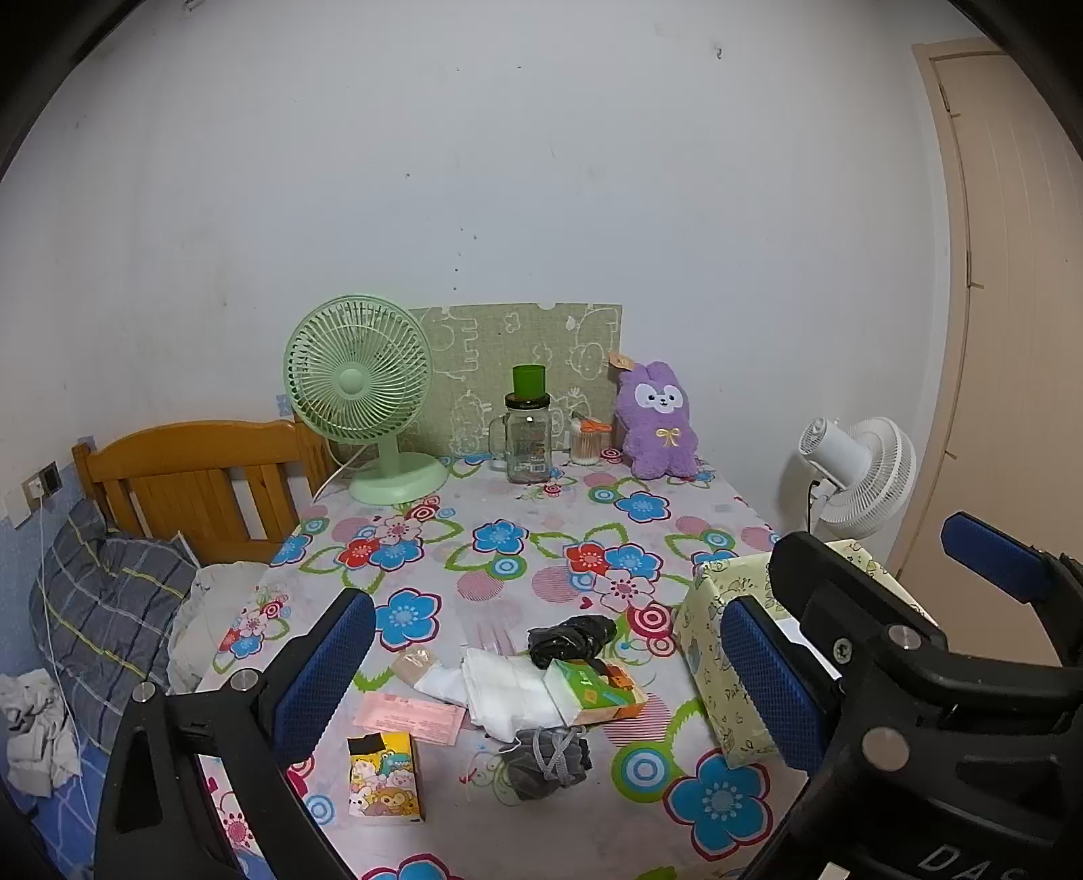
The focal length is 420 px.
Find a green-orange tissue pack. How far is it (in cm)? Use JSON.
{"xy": [595, 690], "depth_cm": 28.1}
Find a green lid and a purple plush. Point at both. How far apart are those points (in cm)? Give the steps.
Green lid: at (528, 382), depth ≈ 62.9 cm
Purple plush: at (656, 420), depth ≈ 68.7 cm
Gap in the image plane ≈ 22.1 cm
Depth gap = 68.7 - 62.9 = 5.8 cm
Distance = sqrt(gap in the image plane^2 + depth gap^2) = sqrt(22.1^2 + 5.8^2) = 22.8 cm
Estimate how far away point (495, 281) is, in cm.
67.5
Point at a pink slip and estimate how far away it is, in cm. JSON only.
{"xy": [413, 717], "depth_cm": 28.6}
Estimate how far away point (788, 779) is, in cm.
21.7
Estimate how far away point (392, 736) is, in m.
0.25
